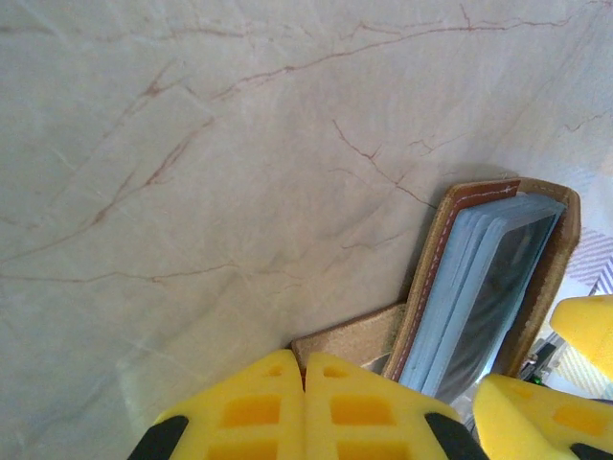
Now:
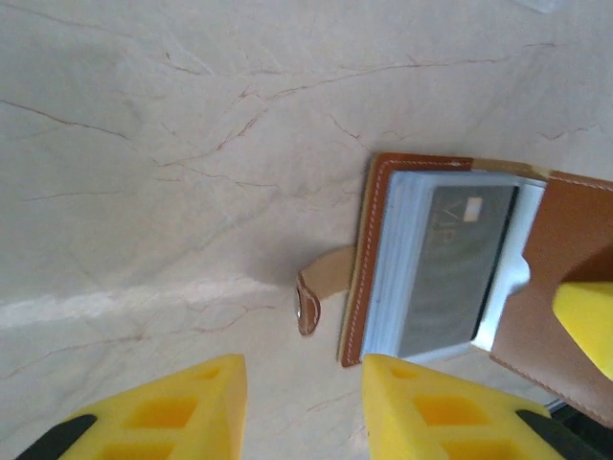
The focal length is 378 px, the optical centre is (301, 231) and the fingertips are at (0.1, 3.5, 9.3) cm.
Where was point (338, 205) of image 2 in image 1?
[332, 269]
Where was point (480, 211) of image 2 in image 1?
[524, 251]
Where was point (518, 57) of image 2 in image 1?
[577, 19]
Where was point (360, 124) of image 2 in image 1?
[379, 133]
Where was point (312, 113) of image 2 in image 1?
[304, 121]
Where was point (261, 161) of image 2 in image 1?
[202, 228]
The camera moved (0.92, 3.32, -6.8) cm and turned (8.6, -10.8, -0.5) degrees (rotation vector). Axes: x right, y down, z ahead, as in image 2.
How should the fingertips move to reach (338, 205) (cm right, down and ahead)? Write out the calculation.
Same point in image 1: (332, 269)
Lens distortion: small
Corrected for the turn = (332, 269) rotated by (-8.6, 10.8, 0.5) degrees = (407, 331)
Disparity in y = 331 - 205 = 126 px
Pixels from centre = 331 - 231 = 100 px
Depth = (focal length · move down - pixels from centre · move ahead) / disparity = (378 · 3.32 - 100 · (-6.8)) / 126 = (1254.96 - (-680)) / 126 = 1934.96 / 126 = 15.4 cm
Right of the camera = (x - centre x) · depth / focal length = (338 - 301) · 15.4 / 378 = 1.5 cm
Down from the camera = (y - centre y) · depth / focal length = (205 - 231) · 15.4 / 378 = -1.1 cm
From the fingertips = (right, down, depth) - fingertips = (1.5, -1.1, 15.4) - (0.1, 3.5, 9.3) = (1.4, -4.6, 6.1) cm
Would the fingertips close on that exact spot? no
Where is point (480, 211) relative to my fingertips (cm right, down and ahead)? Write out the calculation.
Same point in image 1: (524, 251)
Lens distortion: small
Corrected for the turn = (524, 251) rotated by (-8.6, 10.8, 0.5) degrees = (640, 319)
Disparity in x = 640 - 480 = 160 px
Pixels from centre = 640 - 301 = 339 px
Depth = (focal length · move right - pixels from centre · move ahead) / disparity = (378 · 0.92 - 339 · (-6.8)) / 160 = (347.76 - (-2305.2)) / 160 = 2652.96 / 160 = 16.6 cm
Right of the camera = (x - centre x) · depth / focal length = (480 - 301) · 16.6 / 378 = 7.9 cm
Down from the camera = (y - centre y) · depth / focal length = (211 - 231) · 16.6 / 378 = -0.9 cm
From the fingertips = (right, down, depth) - fingertips = (7.9, -0.9, 16.6) - (0.1, 3.5, 9.3) = (7.8, -4.4, 7.3) cm
Would the fingertips close on that exact spot? no
